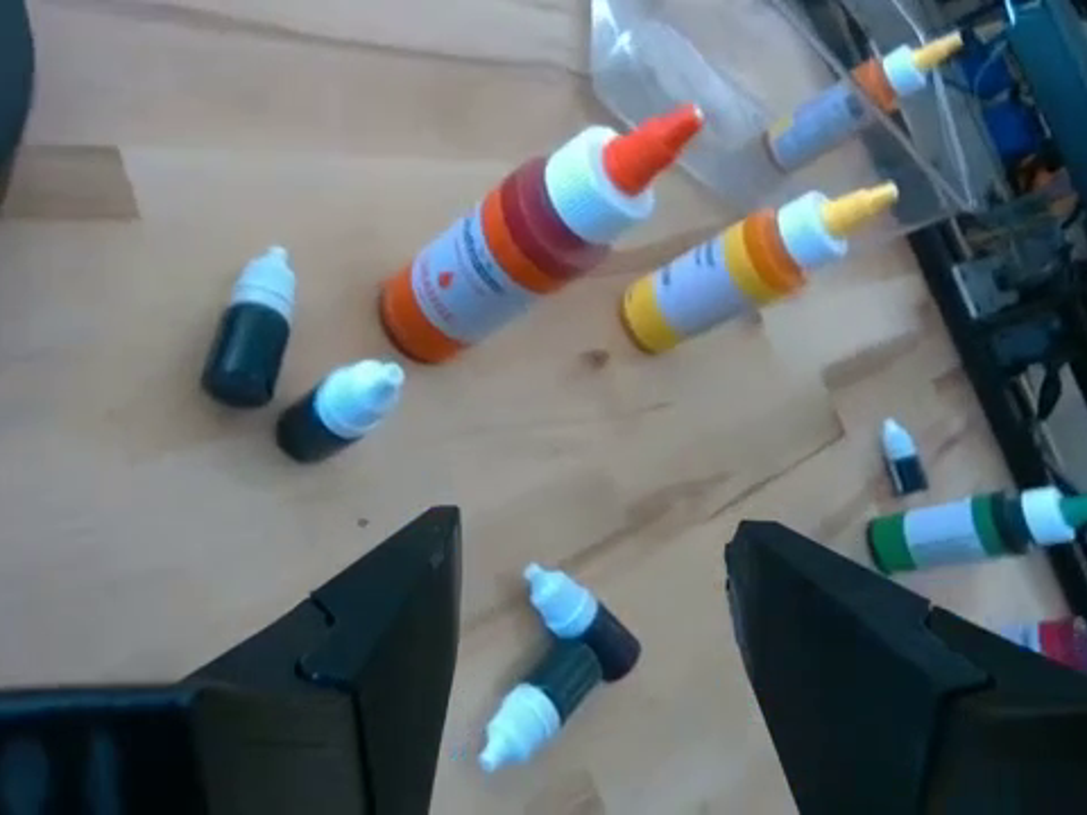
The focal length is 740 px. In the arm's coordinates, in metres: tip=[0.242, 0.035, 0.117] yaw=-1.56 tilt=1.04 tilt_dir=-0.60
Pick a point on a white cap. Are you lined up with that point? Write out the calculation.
White cap: pixel (567, 607)
Where the gripper would land if it went straight down: (248, 630)
Offset right in the picture ≈ 0.095 m
Offset up in the picture ≈ 0.015 m
Picture right, in the arm's axes = (cos(yaw), sin(yaw)) = (cos(-1.56), sin(-1.56)) = (0.011, -1.000)
Picture up, in the arm's axes = (-sin(yaw), cos(yaw)) = (1.000, 0.011)
Move = offset right × picture right + offset up × picture up = 0.095 × (0.011, -1.000) + 0.015 × (1.000, 0.011) = (0.016, -0.095) m
Target = tip + move = (0.242, 0.035) + (0.016, -0.095) = (0.258, -0.060) m
Distance to move = √(0.016² + (-0.095)²) = 0.096 m
Lined up (within 0.02 m)? 0.096 ≥ 0.02, so no
